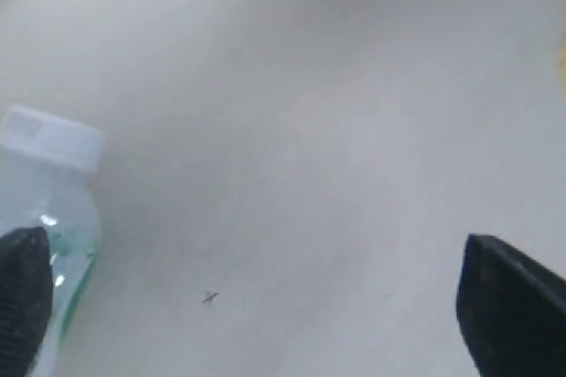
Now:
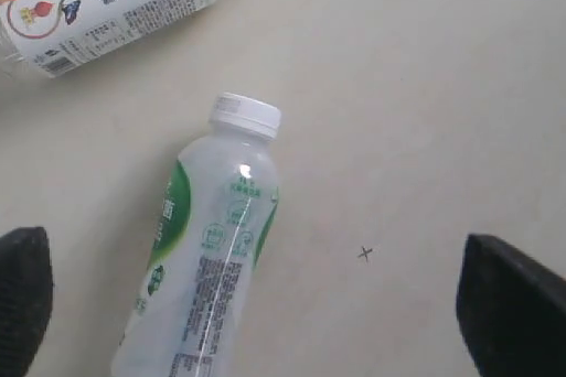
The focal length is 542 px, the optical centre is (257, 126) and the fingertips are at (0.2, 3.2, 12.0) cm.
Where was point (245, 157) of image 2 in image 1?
[47, 199]
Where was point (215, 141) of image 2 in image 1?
[2, 177]
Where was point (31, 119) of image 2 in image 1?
out of view
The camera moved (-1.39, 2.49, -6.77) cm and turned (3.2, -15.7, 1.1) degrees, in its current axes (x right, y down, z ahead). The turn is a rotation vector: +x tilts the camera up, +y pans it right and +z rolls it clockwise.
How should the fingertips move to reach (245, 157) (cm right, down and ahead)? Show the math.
In image 1: (47, 199)
Lens distortion: small
With the camera's turn undone = (47, 199) rotated by (-3.2, 15.7, -1.1) degrees = (206, 227)
Shift in y = 227 - 157 = 70 px
Pixels from centre = 227 - 126 = 101 px
Depth = (focal length * move down - pixels from centre * move ahead) / shift = (542 * 2.49 - 101 * (-6.77)) / 70 = (1349.58 - (-683.77)) / 70 = 2033.35 / 70 = 29.0 cm
Right of the camera = (x - centre x) * depth / focal length = (245 - 257) * 29.0 / 542 = -0.6 cm
Down from the camera = (y - centre y) * depth / focal length = (157 - 126) * 29.0 / 542 = 1.7 cm
Offset = (right, down, depth) - fingertips = (-0.6, 1.7, 29.0) - (0.2, 3.2, 12.0) = (-0.8, -1.5, 17.0) cm
Between the fingers? no
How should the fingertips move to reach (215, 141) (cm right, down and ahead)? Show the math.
In image 1: (2, 177)
Lens distortion: small
With the camera's turn undone = (2, 177) rotated by (-3.2, 15.7, -1.1) degrees = (166, 206)
Shift in y = 206 - 141 = 65 px
Pixels from centre = 206 - 126 = 80 px
Depth = (focal length * move down - pixels from centre * move ahead) / shift = (542 * 2.49 - 80 * (-6.77)) / 65 = (1349.58 - (-541.6)) / 65 = 1891.18 / 65 = 29.1 cm
Right of the camera = (x - centre x) * depth / focal length = (215 - 257) * 29.1 / 542 = -2.3 cm
Down from the camera = (y - centre y) * depth / focal length = (141 - 126) * 29.1 / 542 = 0.8 cm
Offset = (right, down, depth) - fingertips = (-2.3, 0.8, 29.1) - (0.2, 3.2, 12.0) = (-2.5, -2.4, 17.1) cm
Between the fingers? no
